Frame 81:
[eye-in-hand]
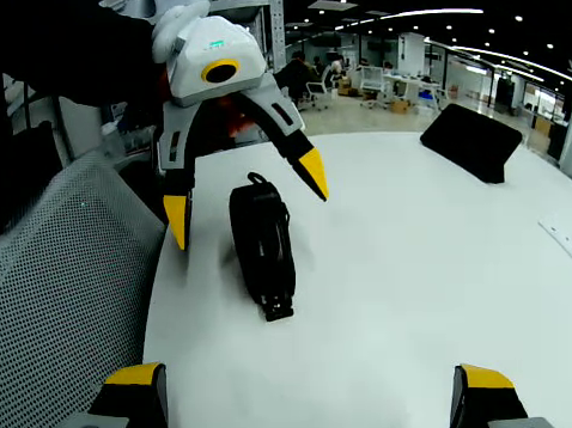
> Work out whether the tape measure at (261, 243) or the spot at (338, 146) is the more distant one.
The spot at (338, 146).
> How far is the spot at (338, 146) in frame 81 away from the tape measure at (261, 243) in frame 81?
36.0 centimetres.
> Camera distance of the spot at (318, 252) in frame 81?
25.1 centimetres.
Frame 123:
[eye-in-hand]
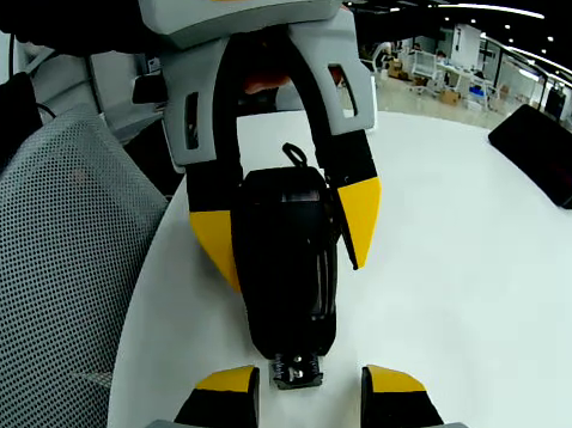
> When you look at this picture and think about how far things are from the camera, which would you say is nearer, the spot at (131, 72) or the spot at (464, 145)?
The spot at (464, 145).
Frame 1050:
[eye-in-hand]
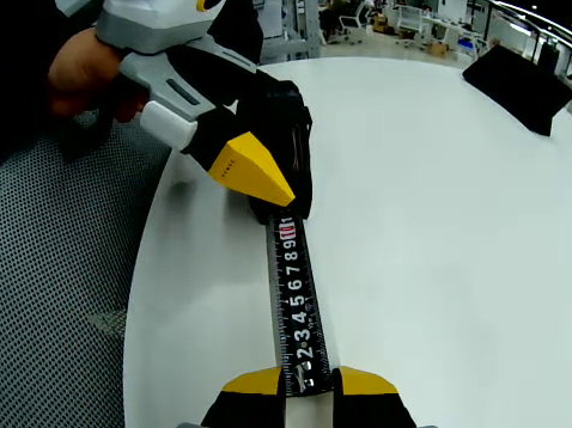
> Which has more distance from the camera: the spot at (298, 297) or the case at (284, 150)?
The case at (284, 150).
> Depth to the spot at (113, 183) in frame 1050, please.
22.3 centimetres.
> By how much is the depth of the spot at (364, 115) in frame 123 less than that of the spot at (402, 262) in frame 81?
12.3 centimetres.
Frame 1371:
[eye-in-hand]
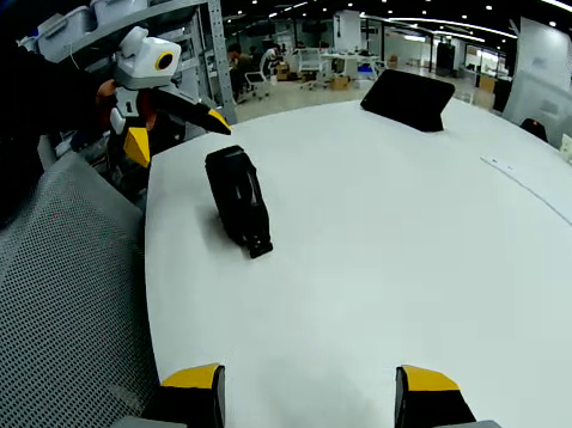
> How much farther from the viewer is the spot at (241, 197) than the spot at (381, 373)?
10.4 centimetres.
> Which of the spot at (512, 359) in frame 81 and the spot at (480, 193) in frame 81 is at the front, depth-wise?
The spot at (512, 359) in frame 81.
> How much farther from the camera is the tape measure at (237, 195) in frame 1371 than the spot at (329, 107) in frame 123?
13.9 centimetres.
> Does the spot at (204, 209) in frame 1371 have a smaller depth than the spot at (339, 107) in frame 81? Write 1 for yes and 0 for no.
1
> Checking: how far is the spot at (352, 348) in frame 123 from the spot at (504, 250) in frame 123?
17.2 centimetres.
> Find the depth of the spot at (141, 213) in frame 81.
32.8 centimetres.
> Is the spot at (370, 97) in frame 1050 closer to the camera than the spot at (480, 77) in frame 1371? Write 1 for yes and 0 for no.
1
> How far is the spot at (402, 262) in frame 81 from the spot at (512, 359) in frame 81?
14.8 centimetres.
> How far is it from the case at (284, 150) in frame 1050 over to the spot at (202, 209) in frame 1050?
8.4 centimetres.
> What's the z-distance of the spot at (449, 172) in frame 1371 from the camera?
31.4 centimetres.
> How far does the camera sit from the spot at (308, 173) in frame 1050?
16.6 centimetres.
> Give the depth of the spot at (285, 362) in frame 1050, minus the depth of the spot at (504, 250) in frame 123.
-6.5 centimetres.
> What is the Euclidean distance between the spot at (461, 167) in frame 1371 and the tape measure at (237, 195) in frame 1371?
33.3 centimetres.
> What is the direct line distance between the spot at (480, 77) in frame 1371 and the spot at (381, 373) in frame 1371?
587.6 centimetres.
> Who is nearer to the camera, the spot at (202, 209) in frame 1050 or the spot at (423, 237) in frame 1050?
The spot at (423, 237) in frame 1050.
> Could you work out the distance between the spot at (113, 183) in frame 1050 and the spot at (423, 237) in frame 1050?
29.0 centimetres.
